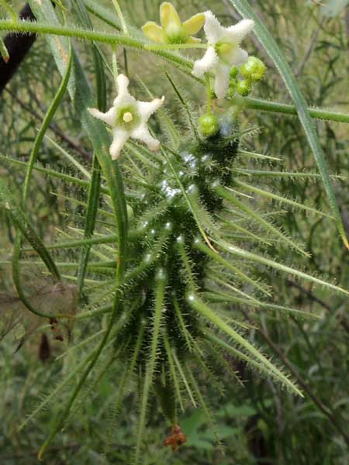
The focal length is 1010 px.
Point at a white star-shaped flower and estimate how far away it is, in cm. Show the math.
Position in the image: (222, 50)
Edges: (216, 95), (230, 25)
Span in the image = sqrt((230 - 216)**2 + (95 - 25)**2) = 71 px
Actual span ~ 1.4 cm
Depth = focal length * actual span / span in the image = 1010 * 1.4 / 71 = 19.9 cm
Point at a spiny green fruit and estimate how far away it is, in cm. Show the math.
Position in the image: (174, 236)
Edges: (139, 362), (216, 118)
Span in the image = sqrt((216 - 139)**2 + (362 - 118)**2) = 256 px
Actual span ~ 5.9 cm
Depth = focal length * actual span / span in the image = 1010 * 5.9 / 256 = 23.3 cm
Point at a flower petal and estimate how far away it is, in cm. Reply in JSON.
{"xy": [222, 80], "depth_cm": 19.7}
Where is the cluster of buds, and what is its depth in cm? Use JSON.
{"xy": [247, 75], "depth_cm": 20.1}
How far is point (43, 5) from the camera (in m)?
0.211
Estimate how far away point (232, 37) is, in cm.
19.9
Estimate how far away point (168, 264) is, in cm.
23.5
